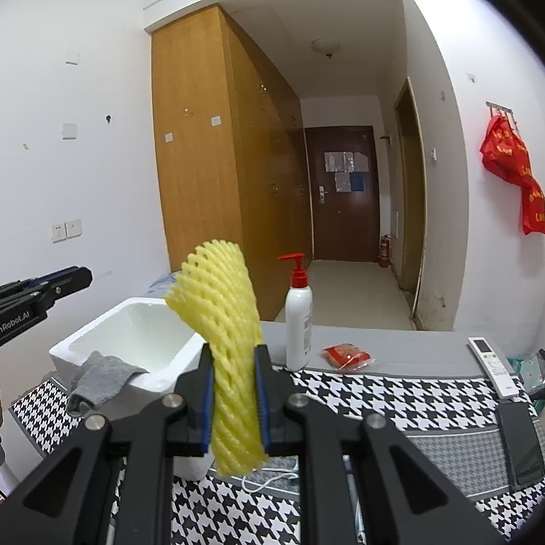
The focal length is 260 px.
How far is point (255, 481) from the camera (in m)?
0.231
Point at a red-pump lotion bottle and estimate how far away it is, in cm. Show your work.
Position in the image: (299, 323)
Opposite edges: (284, 312), (312, 311)
Span in the image = sqrt((312 - 284)^2 + (312 - 311)^2) = 28 px
Physical span ≈ 4.5 cm
Distance from the camera = focal length * physical span / span in the image = 260 * 4.5 / 28 = 41.8 cm
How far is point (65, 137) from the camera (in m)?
0.930
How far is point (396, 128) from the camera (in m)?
2.002
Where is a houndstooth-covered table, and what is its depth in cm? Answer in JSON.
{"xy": [381, 394], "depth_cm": 32.4}
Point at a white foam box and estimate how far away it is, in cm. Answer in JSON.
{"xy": [159, 384], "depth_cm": 18.7}
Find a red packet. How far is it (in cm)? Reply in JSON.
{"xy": [347, 354], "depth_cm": 40.4}
